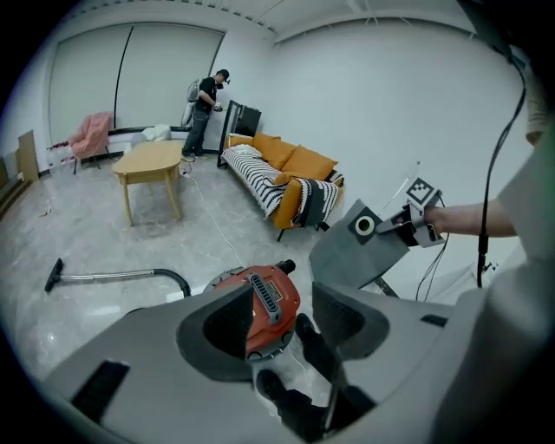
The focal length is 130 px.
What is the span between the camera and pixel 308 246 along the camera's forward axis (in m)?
1.207

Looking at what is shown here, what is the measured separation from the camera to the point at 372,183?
101.1cm

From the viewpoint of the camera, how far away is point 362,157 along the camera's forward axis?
40.68 inches

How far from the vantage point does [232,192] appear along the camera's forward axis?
1.488m

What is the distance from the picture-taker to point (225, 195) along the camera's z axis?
139.9 cm

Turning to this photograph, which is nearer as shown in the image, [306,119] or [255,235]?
[255,235]

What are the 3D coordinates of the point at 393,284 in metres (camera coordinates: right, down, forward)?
(1.089, 0.599, 0.955)

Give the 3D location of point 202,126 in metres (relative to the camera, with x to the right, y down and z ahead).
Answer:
(-1.330, -1.653, 1.783)

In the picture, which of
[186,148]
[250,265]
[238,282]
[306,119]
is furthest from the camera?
[186,148]

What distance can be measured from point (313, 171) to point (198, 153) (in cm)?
224.9

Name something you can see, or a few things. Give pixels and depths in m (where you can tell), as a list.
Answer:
- person (206, 114): 1.680 m
- wooden table (151, 165)

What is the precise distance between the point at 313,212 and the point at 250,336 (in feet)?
2.871

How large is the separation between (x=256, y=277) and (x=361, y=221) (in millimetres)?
361

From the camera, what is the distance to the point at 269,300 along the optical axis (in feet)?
0.937

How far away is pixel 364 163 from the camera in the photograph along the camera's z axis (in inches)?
40.53

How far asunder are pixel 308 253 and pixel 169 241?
3.599 ft

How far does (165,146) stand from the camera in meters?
0.905

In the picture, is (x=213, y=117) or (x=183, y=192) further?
(x=213, y=117)
